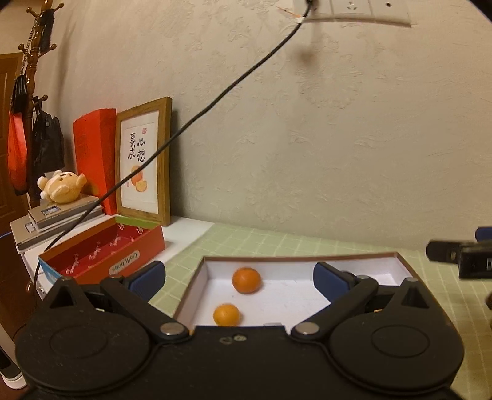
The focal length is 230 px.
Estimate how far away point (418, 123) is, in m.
0.337
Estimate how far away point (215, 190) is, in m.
0.600
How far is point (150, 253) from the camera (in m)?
0.434
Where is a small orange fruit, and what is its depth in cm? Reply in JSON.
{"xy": [246, 279], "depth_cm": 32.4}
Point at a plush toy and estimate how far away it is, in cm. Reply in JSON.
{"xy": [64, 188], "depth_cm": 61.0}
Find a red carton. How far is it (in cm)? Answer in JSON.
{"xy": [128, 247], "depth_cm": 37.8}
